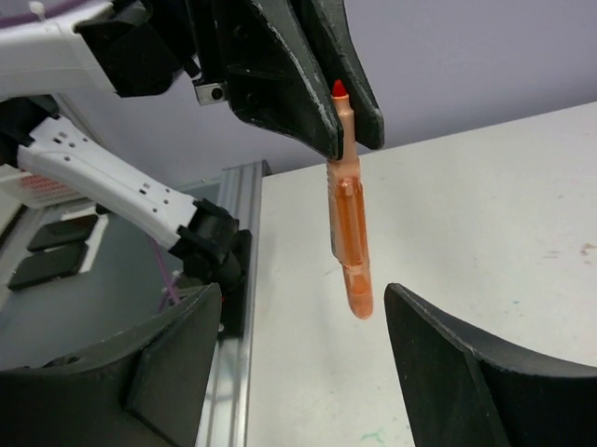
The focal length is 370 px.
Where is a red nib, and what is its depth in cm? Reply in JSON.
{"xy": [338, 88], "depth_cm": 13.7}
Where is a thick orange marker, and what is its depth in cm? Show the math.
Pixel: (348, 223)
Opposite edges: (328, 201), (362, 198)
Size in pixels = √((362 - 328)² + (201 - 198)²) = 34 px
Physical size ≈ 1.4 cm
Depth = focal length · physical size / size in pixels = 370 · 1.4 / 34 = 15.2 cm
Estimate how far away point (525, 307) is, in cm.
44.7
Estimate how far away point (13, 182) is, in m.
0.792
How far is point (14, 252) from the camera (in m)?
0.778
